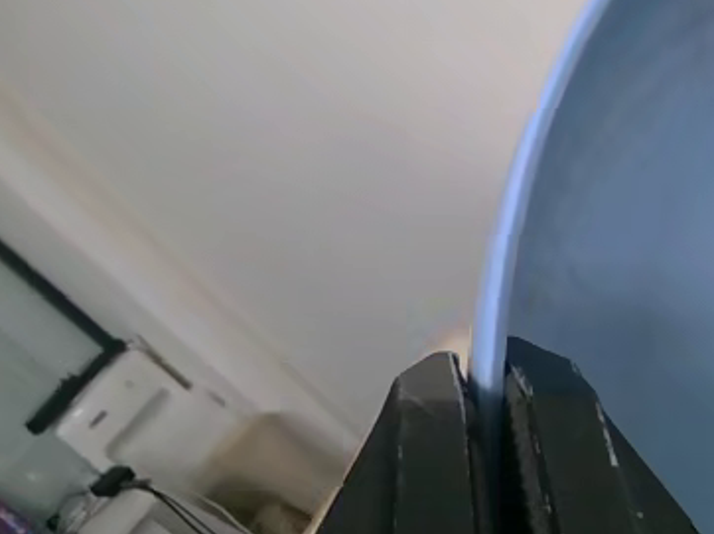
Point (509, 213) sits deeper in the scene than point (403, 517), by 21 millimetres.
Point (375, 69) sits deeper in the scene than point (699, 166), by 743 millimetres.
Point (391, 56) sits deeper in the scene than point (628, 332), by 733 millimetres.
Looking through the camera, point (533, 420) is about 73 millimetres away.
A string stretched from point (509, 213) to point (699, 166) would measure 60 millimetres.
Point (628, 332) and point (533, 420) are 51 millimetres apart.
